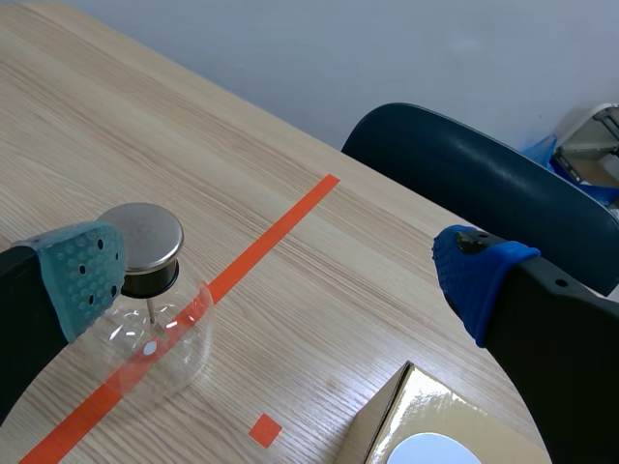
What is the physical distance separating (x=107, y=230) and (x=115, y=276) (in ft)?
0.047

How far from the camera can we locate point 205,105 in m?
0.592

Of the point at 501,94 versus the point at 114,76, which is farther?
the point at 501,94

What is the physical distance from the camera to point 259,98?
1.093m

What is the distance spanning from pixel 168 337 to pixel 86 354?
0.106 metres

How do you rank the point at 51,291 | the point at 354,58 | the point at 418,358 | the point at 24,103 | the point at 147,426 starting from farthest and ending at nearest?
the point at 354,58 → the point at 24,103 → the point at 418,358 → the point at 147,426 → the point at 51,291

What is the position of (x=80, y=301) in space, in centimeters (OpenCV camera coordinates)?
(-6.1, 1.8, 9.7)

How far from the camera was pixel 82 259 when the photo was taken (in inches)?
3.74

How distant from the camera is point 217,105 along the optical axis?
23.62 inches

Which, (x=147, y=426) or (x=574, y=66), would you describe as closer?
(x=147, y=426)

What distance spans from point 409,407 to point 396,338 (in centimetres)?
15.7

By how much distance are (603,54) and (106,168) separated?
1964 millimetres

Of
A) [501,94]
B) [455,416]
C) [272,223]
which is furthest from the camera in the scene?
[501,94]

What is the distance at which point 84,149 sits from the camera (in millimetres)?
464

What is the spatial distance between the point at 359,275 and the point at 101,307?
13.72 inches

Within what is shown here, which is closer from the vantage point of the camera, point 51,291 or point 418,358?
point 51,291

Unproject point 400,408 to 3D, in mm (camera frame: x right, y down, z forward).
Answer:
(52, 110, 231)

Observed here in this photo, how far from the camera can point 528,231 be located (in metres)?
0.548

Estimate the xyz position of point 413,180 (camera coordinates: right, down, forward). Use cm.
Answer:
(15.4, -7.8, 59.6)

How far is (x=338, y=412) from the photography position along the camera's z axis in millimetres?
324

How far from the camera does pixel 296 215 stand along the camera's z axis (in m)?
0.473

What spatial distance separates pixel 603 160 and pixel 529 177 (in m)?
2.084

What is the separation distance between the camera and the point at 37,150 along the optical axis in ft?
1.458
